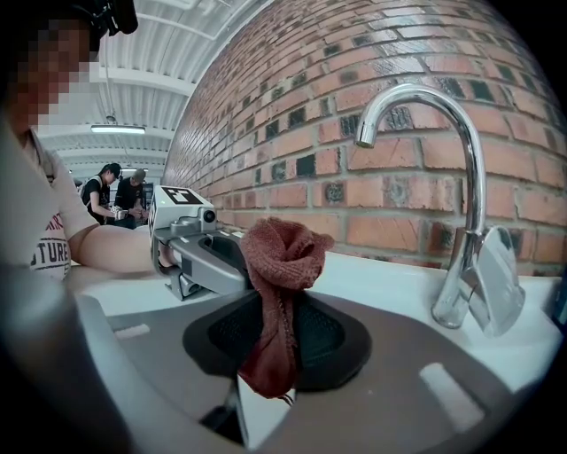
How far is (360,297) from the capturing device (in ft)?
0.563

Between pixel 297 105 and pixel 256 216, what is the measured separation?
306 millimetres

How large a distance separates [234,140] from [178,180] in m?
1.315

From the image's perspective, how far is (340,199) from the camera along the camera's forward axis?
0.222 metres

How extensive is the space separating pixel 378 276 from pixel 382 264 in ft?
0.063

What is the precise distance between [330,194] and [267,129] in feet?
0.845

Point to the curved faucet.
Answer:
[476,177]

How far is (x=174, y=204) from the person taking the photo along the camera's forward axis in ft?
0.458

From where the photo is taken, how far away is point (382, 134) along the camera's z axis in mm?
162

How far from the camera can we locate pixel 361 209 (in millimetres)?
201

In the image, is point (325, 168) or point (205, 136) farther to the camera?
point (205, 136)

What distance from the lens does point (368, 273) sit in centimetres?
18.1

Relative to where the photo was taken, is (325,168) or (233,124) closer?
(325,168)

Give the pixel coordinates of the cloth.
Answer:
(279, 267)

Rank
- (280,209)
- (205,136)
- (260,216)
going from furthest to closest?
(205,136)
(260,216)
(280,209)

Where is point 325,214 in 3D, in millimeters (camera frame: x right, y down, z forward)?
(80, -20, 244)

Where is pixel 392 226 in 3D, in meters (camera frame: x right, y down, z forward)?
(0.169, 0.003, 0.172)

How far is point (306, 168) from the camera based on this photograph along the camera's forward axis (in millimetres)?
259

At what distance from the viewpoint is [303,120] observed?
249 millimetres
